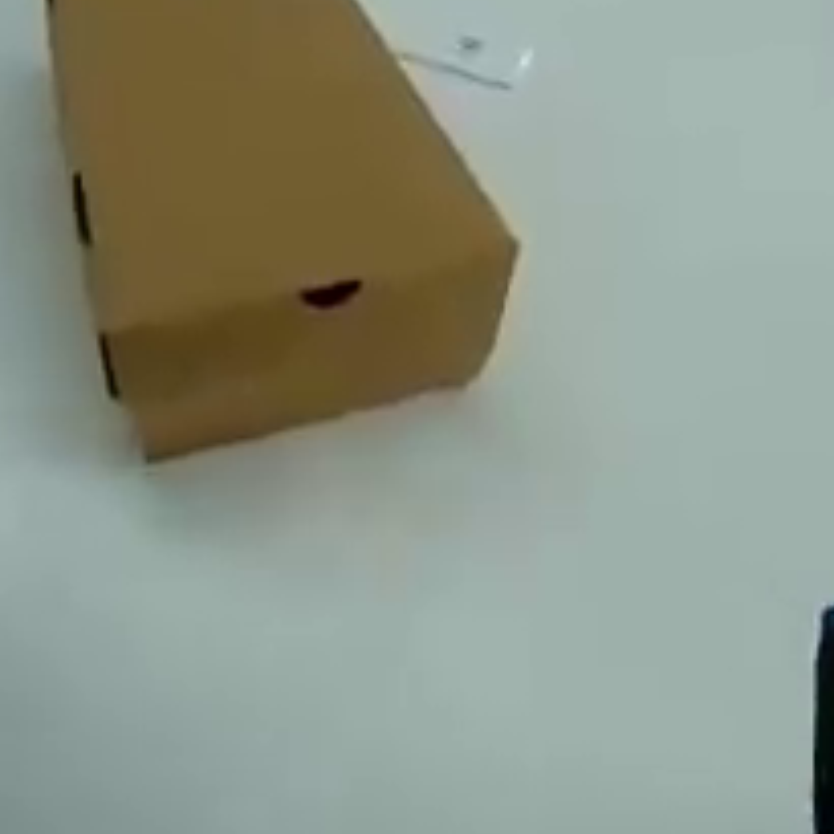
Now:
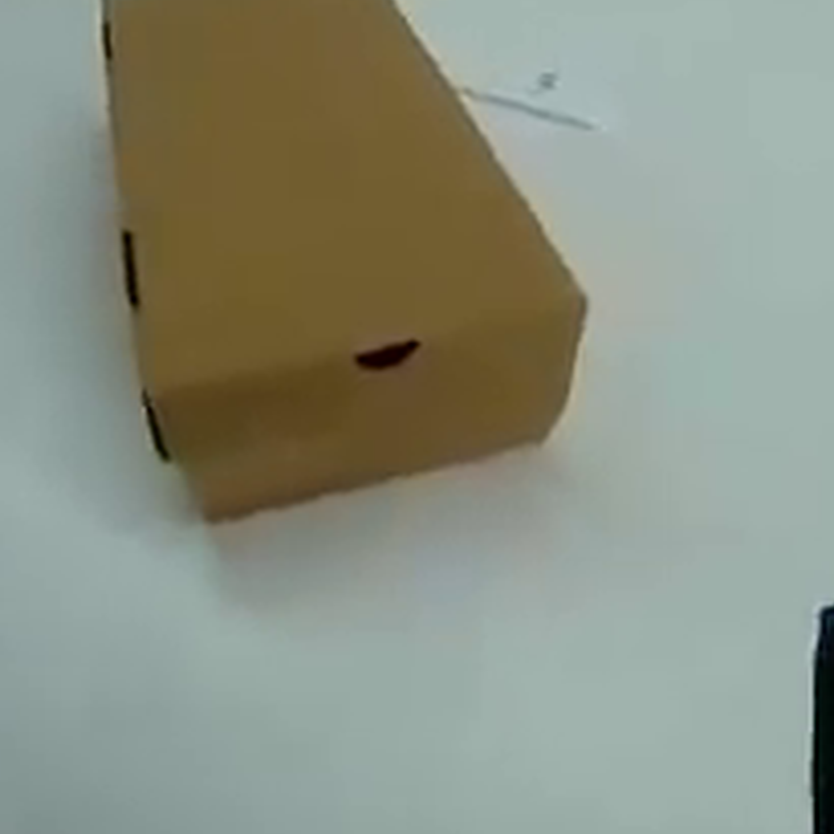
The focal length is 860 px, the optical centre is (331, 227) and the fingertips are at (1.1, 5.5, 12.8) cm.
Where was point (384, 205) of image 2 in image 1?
[326, 153]
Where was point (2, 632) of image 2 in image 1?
out of view
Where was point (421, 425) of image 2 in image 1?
[359, 364]
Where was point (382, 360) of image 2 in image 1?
[327, 298]
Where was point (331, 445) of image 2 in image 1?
[275, 383]
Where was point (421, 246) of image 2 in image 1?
[360, 193]
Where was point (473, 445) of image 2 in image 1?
[407, 385]
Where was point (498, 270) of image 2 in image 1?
[434, 216]
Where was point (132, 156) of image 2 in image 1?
[75, 104]
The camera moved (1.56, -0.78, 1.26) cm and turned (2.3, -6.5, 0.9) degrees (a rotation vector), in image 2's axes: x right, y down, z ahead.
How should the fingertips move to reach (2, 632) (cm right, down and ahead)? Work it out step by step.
Match in image 1: out of view, so can't triangulate
Depth ≈ 29.3 cm
Right of the camera ≈ -13.0 cm
Down from the camera ≈ 16.0 cm
From the fingertips = (right, down, depth) - fingertips = (-13.0, 16.0, 29.3) - (1.1, 5.5, 12.8) = (-14.1, 10.5, 16.5) cm
Between the fingers? no
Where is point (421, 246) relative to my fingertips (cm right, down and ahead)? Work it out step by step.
Match in image 1: (360, 193)
Lens distortion: small
With the camera's turn undone = (360, 193) rotated by (-2.3, 6.5, -0.9) degrees = (458, 226)
Shift in x = 458 - 421 = 37 px
Pixels from centre = 458 - 331 = 127 px
Depth = (focal length × move right - pixels from centre × move ahead) / shift = (860 × 1.56 - 127 × 1.26) / 37 = (1341.6 - 160.02) / 37 = 1181.58 / 37 = 31.9 cm
Right of the camera = (x - centre x) × depth / focal length = (421 - 331) × 31.9 / 860 = 3.3 cm
Down from the camera = (y - centre y) × depth / focal length = (246 - 227) × 31.9 / 860 = 0.7 cm
From the fingertips = (right, down, depth) - fingertips = (3.3, 0.7, 31.9) - (1.1, 5.5, 12.8) = (2.2, -4.8, 19.1) cm
Between the fingers? no
